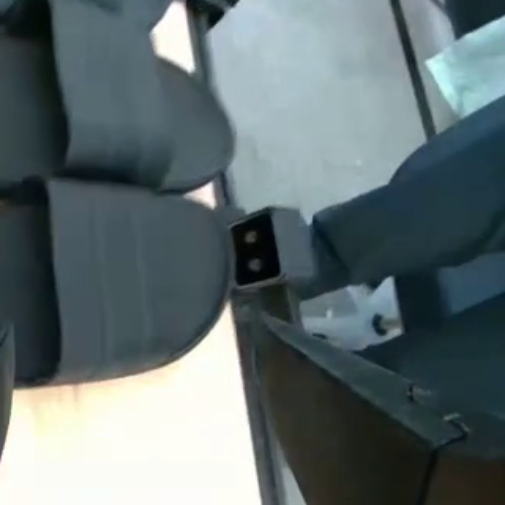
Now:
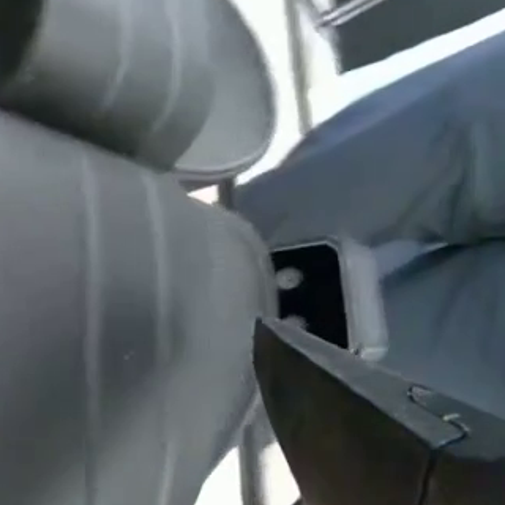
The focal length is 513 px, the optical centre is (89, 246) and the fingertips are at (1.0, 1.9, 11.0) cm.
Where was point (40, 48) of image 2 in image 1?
[71, 148]
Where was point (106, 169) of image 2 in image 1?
[110, 196]
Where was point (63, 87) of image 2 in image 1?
[86, 162]
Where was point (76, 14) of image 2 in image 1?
[86, 131]
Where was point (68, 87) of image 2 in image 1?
[89, 162]
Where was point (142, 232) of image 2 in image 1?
[127, 223]
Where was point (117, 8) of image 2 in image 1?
[106, 123]
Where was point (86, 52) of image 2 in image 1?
[93, 144]
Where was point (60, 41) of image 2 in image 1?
[80, 143]
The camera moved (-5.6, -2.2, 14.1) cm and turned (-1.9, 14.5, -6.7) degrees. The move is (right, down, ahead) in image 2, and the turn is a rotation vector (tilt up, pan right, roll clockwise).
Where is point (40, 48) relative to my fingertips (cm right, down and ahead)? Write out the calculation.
Same point in image 1: (71, 148)
Lens distortion: small
Corrected for the turn = (71, 148) rotated by (1.9, -14.5, 6.7) degrees = (-50, 117)
Disparity in x = -50 − 40 = -90 px
Pixels from centre = -50 − 89 = -139 px
Depth = (focal length × move right − pixels from centre × move ahead) / disparity = (513 × (-5.6) − (-139) × 14.1) / (-90) = (-2872.8 − (-1959.9)) / (-90) = -912.9 / (-90) = 10.1 cm
Right of the camera = (x − centre x) × depth / focal length = (40 − 89) × 10.1 / 513 = -1.0 cm
Down from the camera = (y − centre y) × depth / focal length = (48 − 246) × 10.1 / 513 = -3.9 cm
From the fingertips = (right, down, depth) − fingertips = (-1.0, -3.9, 10.1) − (1.0, 1.9, 11.0) = (-2.0, -5.8, -0.9) cm
Is that point where the fingertips would close? no
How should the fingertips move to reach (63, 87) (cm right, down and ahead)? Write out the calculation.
Same point in image 1: (86, 162)
Lens distortion: small
Corrected for the turn = (86, 162) rotated by (1.9, -14.5, 6.7) degrees = (-36, 134)
Disparity in x = -36 − 63 = -99 px
Pixels from centre = -36 − 89 = -125 px
Depth = (focal length × move right − pixels from centre × move ahead) / disparity = (513 × (-5.6) − (-125) × 14.1) / (-99) = (-2872.8 − (-1762.5)) / (-99) = -1110.3 / (-99) = 11.2 cm
Right of the camera = (x − centre x) × depth / focal length = (63 − 89) × 11.2 / 513 = -0.6 cm
Down from the camera = (y − centre y) × depth / focal length = (87 − 246) × 11.2 / 513 = -3.5 cm
From the fingertips = (right, down, depth) − fingertips = (-0.6, -3.5, 11.2) − (1.0, 1.9, 11.0) = (-1.6, -5.4, 0.2) cm
Is that point where the fingertips would close? no
